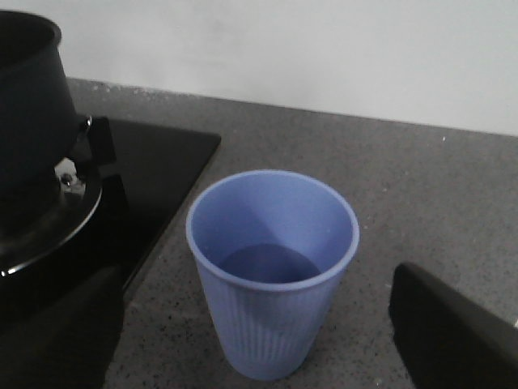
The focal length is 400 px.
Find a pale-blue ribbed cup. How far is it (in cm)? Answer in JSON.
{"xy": [270, 275], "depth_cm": 24.8}
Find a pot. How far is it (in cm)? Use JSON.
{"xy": [29, 106], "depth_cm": 25.0}
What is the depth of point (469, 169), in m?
0.41
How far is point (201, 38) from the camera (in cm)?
47.9
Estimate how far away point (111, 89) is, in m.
0.53
